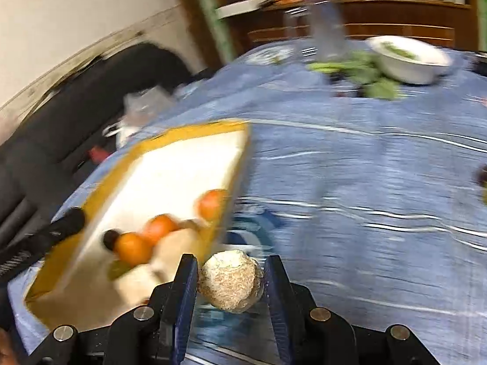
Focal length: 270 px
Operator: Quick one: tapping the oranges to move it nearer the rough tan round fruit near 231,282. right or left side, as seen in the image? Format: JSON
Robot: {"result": "left"}
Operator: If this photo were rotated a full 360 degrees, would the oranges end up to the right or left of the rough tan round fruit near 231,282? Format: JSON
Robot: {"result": "left"}
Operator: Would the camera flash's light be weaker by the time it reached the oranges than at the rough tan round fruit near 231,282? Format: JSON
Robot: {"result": "yes"}
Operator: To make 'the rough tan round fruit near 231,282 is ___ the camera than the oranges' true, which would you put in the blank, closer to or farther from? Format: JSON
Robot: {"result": "closer to"}
